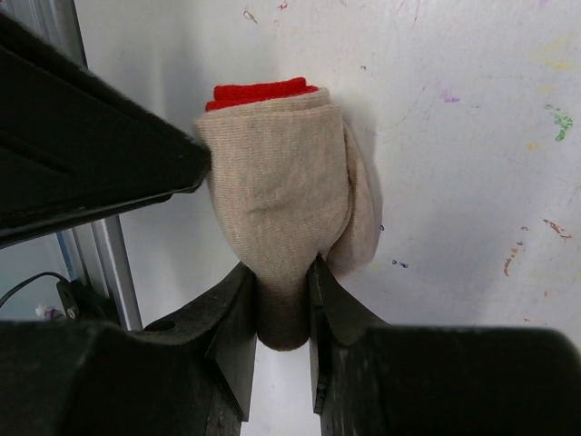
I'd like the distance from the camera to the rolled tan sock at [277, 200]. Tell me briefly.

The rolled tan sock at [277, 200] has a depth from the camera of 11.0 cm.

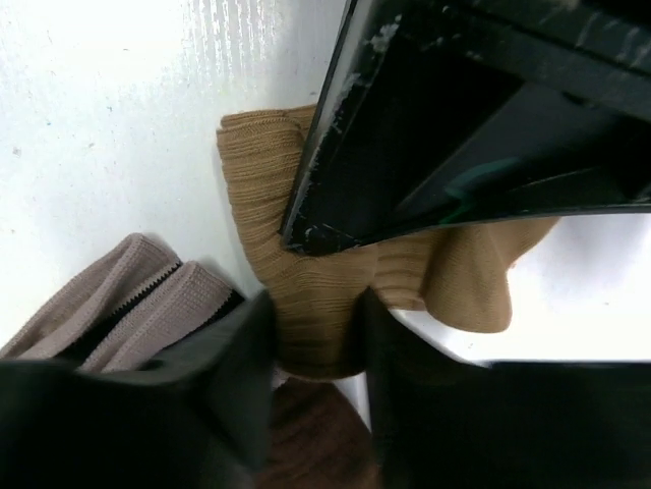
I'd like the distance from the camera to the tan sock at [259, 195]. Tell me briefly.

The tan sock at [259, 195] has a depth from the camera of 12.2 cm.

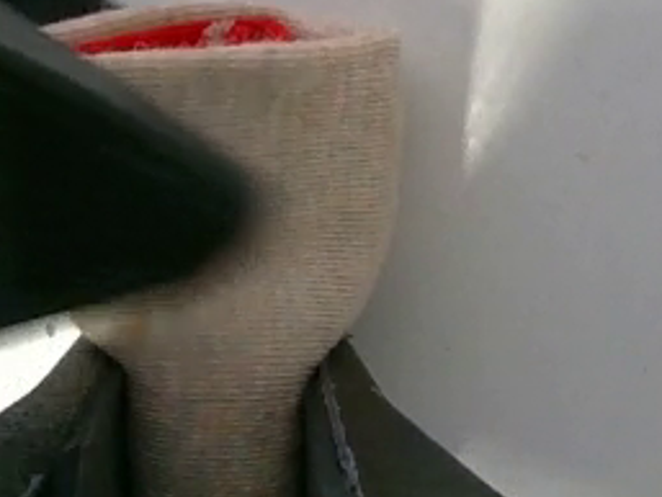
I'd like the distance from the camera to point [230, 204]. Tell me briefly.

Point [230, 204] has a depth from the camera of 10.6 cm.

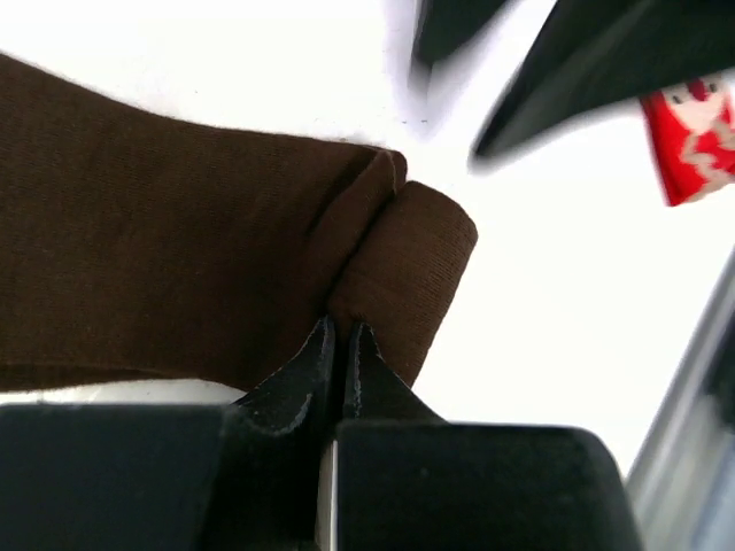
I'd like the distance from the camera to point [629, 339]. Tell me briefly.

Point [629, 339] has a depth from the camera of 24.8 cm.

